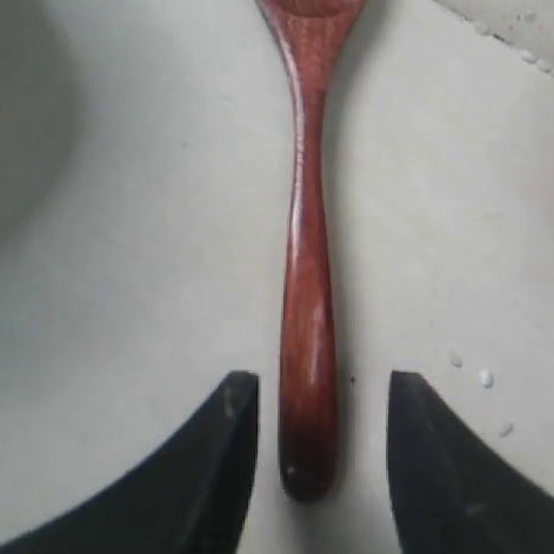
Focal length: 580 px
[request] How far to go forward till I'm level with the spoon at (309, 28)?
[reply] 8 cm
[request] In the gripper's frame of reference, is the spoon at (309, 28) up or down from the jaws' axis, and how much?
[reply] up 8 cm
